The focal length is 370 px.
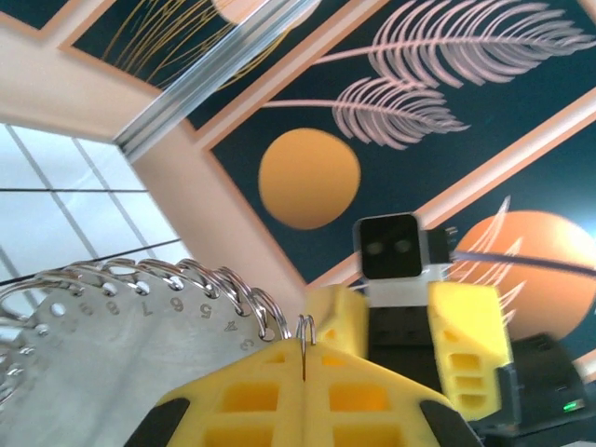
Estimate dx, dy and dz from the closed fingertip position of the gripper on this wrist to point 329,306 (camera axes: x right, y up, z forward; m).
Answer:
(0.012, 0.001, 0.059)

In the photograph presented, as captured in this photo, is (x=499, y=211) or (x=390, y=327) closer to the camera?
(x=390, y=327)

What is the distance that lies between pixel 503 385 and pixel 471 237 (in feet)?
1.708

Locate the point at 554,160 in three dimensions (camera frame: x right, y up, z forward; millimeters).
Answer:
(410, 103, 579)

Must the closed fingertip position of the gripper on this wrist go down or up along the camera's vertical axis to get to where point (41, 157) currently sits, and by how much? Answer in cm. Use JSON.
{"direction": "up", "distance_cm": 11.8}

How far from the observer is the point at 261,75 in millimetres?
654

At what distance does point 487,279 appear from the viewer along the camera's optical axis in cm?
61.6

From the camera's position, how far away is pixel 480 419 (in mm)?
154

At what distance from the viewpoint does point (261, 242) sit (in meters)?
0.679

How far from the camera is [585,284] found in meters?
0.588

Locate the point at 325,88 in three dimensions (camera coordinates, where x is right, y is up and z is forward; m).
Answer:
(0.051, 0.238, 0.636)

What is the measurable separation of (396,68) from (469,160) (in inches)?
7.70

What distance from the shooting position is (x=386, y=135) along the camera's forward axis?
0.625 metres

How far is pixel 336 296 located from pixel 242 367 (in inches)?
3.31

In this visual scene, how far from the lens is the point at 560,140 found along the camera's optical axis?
57.5 cm

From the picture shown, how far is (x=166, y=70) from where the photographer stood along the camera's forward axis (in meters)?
0.600

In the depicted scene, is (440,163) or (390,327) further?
(440,163)

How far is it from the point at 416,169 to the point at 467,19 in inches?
9.81

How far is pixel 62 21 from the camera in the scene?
16.04 inches

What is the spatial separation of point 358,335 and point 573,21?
2.128ft

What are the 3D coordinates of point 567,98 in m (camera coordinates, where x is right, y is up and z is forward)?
(0.422, 0.198, 0.567)

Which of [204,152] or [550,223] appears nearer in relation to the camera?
[550,223]

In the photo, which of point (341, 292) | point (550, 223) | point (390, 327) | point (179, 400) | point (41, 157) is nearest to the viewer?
point (179, 400)

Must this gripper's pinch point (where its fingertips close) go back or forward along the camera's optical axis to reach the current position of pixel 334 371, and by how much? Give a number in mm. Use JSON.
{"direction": "back", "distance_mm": 20}

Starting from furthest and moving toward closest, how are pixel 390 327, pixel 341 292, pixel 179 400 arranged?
pixel 390 327
pixel 341 292
pixel 179 400

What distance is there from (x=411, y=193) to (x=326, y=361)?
1.920ft

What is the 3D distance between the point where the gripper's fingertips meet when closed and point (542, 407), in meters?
0.221
